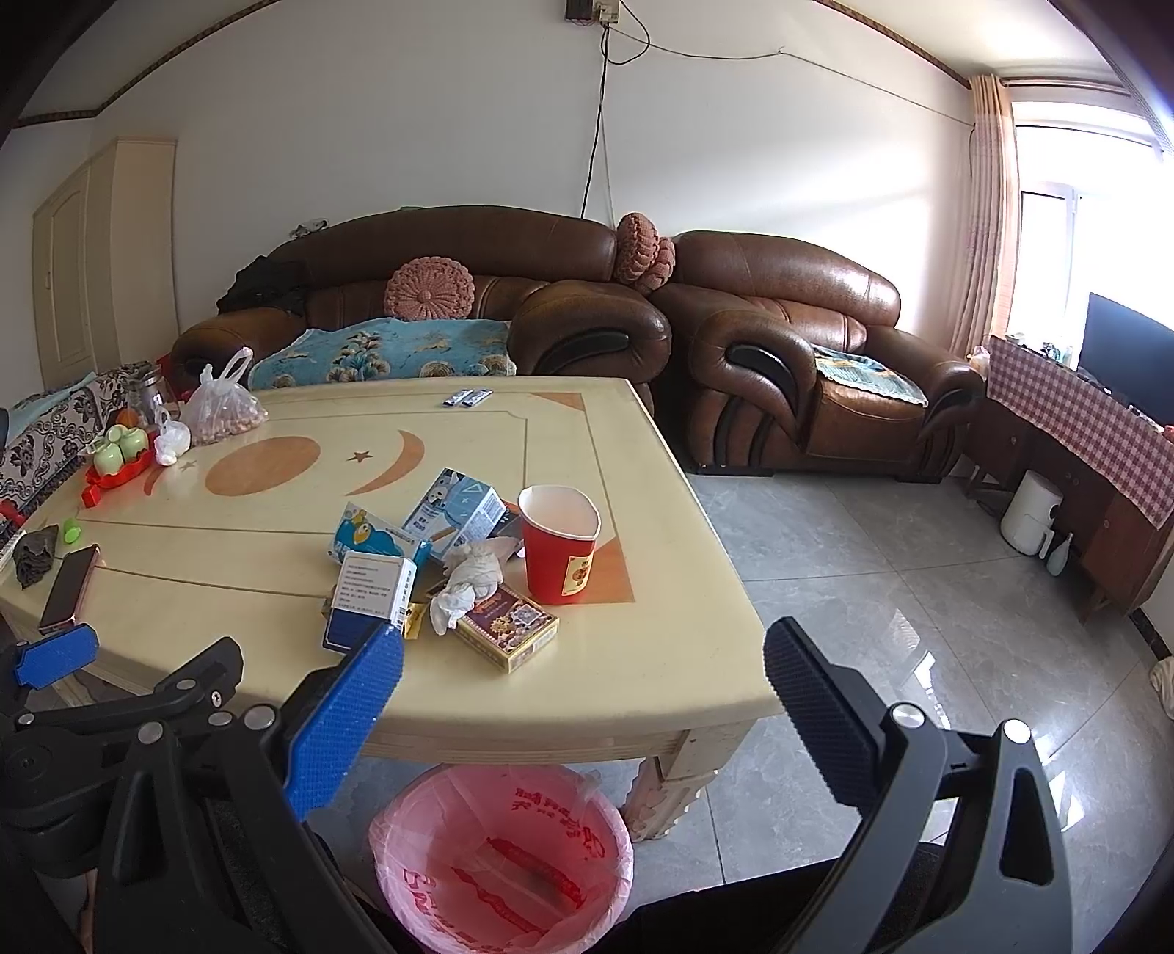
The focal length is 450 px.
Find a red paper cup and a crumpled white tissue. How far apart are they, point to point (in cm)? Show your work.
Red paper cup: at (560, 544), depth ≈ 34.0 cm
Crumpled white tissue: at (470, 584), depth ≈ 33.9 cm
Offset in the image plane ≈ 7.7 cm
Depth offset = 34.0 − 33.9 = 0.1 cm
Straight-line distance = √(offset in the image plane² + depth offset²) = √(7.7² + 0.1²) = 7.7 cm
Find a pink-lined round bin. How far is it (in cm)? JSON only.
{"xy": [503, 856], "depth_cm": 51.4}
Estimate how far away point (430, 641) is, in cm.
34.0
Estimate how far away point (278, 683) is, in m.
0.278
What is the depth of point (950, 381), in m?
1.377
